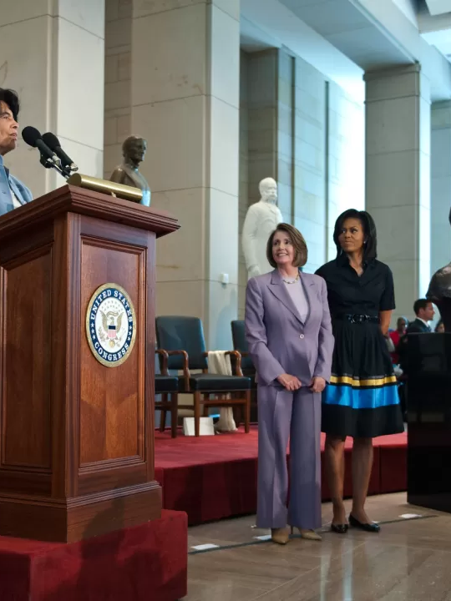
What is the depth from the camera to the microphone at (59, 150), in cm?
236.7
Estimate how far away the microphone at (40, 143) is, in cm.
237.7
